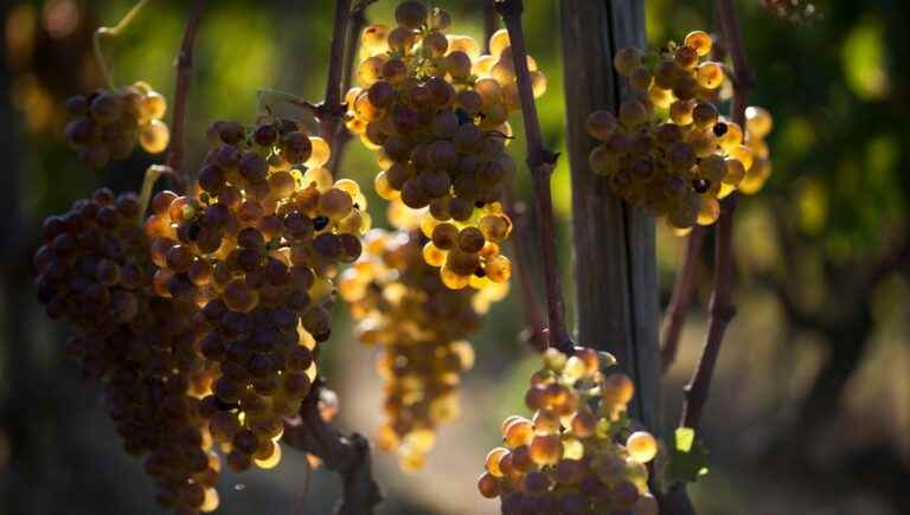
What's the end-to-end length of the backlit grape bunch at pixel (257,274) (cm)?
18.5 cm

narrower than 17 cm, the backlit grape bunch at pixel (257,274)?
Yes

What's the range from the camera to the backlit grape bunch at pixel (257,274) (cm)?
100.8 cm

